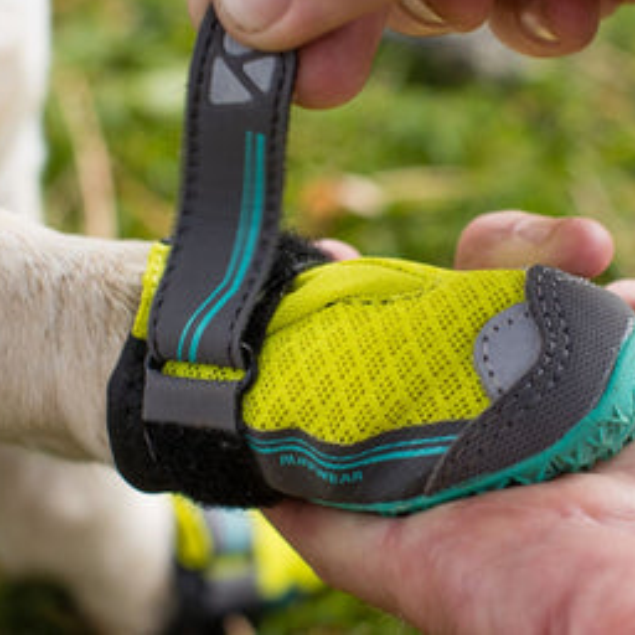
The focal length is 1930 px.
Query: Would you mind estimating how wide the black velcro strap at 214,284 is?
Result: 2.1 cm.
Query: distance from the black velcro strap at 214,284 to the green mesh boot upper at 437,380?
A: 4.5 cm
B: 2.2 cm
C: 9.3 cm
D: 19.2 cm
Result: A
